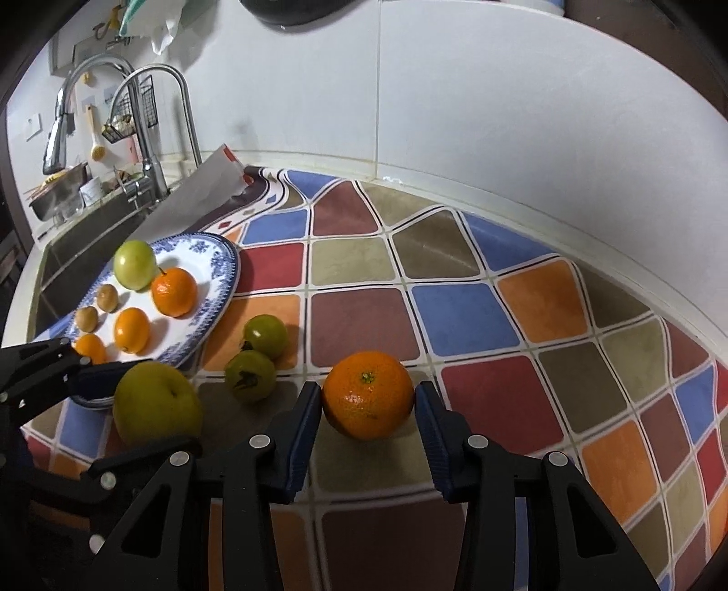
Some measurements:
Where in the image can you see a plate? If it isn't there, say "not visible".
column 223, row 268
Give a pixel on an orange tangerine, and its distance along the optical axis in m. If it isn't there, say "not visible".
column 368, row 393, 0.109 m
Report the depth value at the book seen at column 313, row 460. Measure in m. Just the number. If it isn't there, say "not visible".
not visible
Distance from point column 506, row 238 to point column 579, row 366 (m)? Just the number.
0.119
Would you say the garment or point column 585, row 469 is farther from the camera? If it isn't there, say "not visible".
not visible
